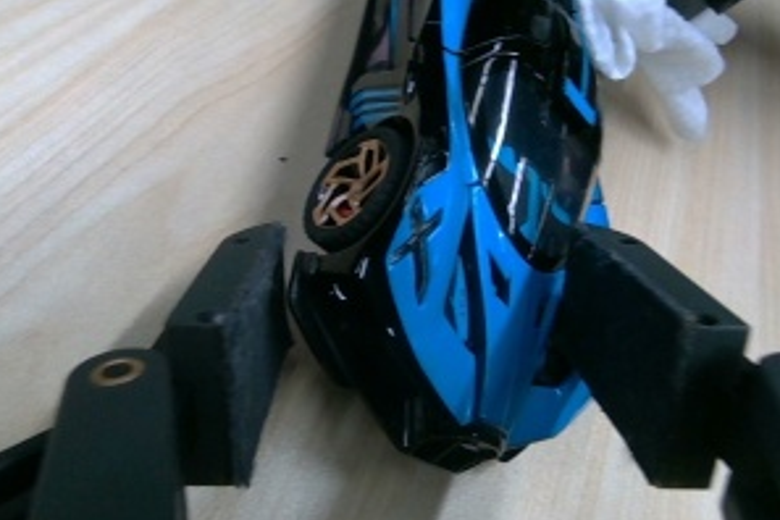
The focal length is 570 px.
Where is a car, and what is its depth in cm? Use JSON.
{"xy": [455, 193], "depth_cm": 8.1}
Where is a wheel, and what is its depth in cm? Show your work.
Position in the image: (353, 193)
Endpoints: (315, 239), (399, 135)
Size in the image = √((399 - 315)² + (239 - 135)²) = 134 px
Real size ≈ 2.0 cm
Distance = focal length × real size / size in the image = 570 × 2.0 / 134 = 8.5 cm
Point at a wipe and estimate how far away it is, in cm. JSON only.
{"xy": [655, 43], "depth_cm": 14.5}
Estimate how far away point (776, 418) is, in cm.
5.8
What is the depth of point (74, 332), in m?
0.10
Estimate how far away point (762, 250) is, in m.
0.18
